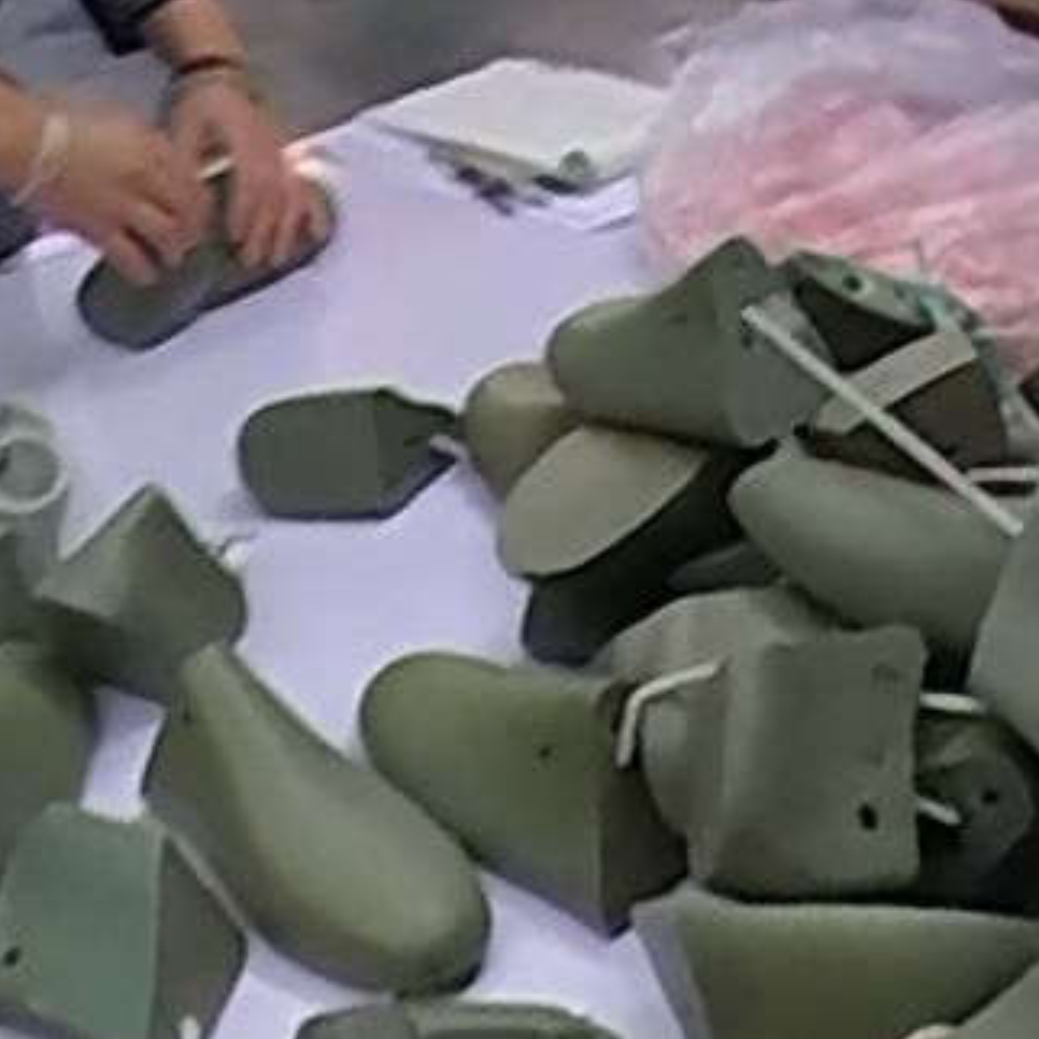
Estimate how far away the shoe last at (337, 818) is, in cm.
81.5
